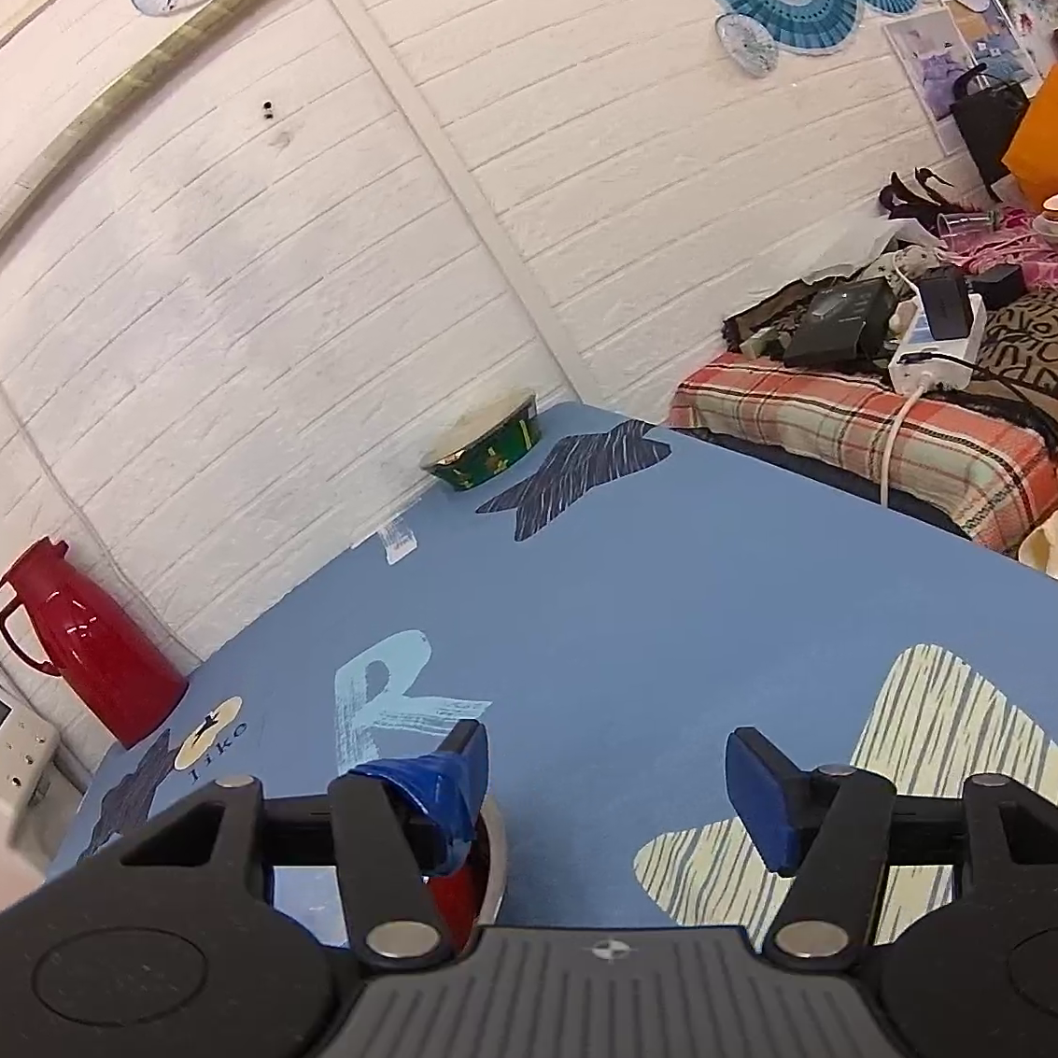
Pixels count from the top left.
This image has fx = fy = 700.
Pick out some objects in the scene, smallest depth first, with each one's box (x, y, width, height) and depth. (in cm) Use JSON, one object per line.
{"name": "white power strip", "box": [888, 293, 98, 100], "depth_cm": 59.0}
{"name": "green bowl", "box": [420, 389, 121, 101], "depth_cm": 77.2}

